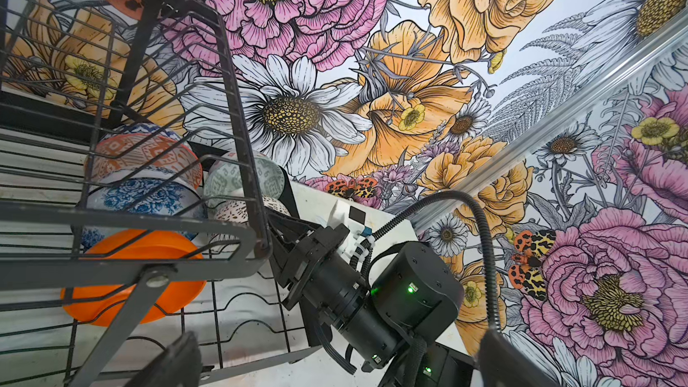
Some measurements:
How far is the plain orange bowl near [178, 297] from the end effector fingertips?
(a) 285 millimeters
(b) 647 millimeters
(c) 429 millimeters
(a)
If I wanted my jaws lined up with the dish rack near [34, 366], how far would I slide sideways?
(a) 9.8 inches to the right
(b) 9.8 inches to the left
(b)
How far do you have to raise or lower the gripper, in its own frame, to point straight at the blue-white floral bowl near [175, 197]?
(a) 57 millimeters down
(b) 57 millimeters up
(a)
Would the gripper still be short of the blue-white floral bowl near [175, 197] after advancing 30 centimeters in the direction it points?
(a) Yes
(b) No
(b)
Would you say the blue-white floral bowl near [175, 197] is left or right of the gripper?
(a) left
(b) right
(a)
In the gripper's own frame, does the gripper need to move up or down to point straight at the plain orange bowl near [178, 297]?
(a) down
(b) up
(a)
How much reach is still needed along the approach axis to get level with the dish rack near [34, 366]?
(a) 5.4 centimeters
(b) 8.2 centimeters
(b)
